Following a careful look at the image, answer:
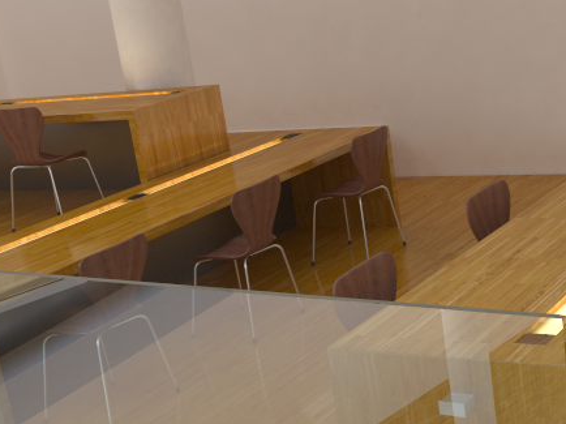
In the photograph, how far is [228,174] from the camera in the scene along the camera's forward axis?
6.09 m

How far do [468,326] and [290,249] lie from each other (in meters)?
3.94

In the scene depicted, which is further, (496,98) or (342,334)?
(496,98)

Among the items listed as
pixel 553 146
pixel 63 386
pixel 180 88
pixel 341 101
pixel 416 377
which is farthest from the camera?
pixel 341 101

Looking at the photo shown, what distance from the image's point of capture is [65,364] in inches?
155

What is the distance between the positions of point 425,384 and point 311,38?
571 cm

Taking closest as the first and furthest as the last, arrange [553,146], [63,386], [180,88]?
[63,386]
[180,88]
[553,146]

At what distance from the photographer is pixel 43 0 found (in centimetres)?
979

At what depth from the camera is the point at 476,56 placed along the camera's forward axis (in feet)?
25.5

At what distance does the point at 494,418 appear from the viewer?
2.90 meters

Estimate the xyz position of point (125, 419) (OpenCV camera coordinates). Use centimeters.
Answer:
(-52, 69, 382)

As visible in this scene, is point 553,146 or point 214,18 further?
point 214,18

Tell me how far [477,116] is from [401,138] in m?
0.63

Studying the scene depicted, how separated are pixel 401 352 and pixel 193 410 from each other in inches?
33.8

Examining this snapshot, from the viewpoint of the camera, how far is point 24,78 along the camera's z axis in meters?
10.2

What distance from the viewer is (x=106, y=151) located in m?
7.38

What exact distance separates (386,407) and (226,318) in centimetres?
58

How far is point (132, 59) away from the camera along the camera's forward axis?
7132 millimetres

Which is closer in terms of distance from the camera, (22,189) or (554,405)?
(554,405)

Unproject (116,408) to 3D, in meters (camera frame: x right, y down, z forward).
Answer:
(-0.55, 0.65, 3.84)

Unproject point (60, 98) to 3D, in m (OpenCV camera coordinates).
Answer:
(-1.37, -0.69, 7.32)

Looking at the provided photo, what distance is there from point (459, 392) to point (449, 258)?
3.18 m

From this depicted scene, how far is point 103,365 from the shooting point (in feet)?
12.5
